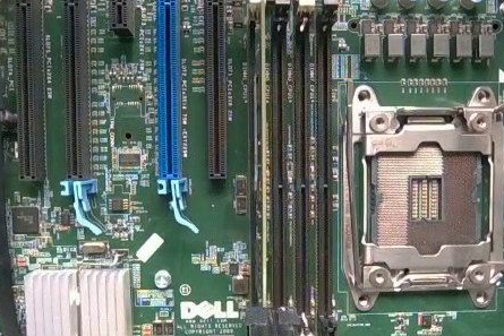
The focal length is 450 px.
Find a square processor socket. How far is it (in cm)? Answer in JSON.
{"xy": [425, 166], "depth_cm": 20.5}
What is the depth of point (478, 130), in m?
0.202
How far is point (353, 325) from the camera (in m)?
0.209
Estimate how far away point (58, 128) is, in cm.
20.2
